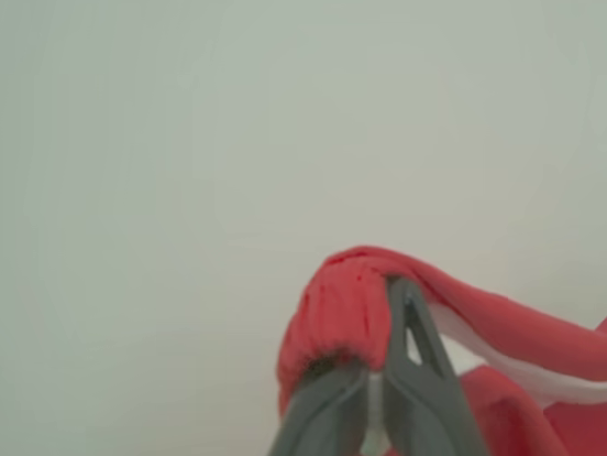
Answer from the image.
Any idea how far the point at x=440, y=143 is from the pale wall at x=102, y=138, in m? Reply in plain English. The pale wall at x=102, y=138 lies at a distance from the point at x=440, y=143 of about 0.182 metres.
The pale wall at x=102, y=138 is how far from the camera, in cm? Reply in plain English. Measured from the camera, the pale wall at x=102, y=138 is 22.6 centimetres away.
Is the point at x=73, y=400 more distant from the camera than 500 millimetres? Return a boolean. False
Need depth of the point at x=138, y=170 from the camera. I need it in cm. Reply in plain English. The z-distance from the camera to the point at x=138, y=170 is 23.3 centimetres.
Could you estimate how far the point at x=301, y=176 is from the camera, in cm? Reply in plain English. Looking through the camera, the point at x=301, y=176 is about 27.0 centimetres away.
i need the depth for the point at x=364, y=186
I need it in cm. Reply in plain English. From where the picture was taken, the point at x=364, y=186 is about 28.8 centimetres away.
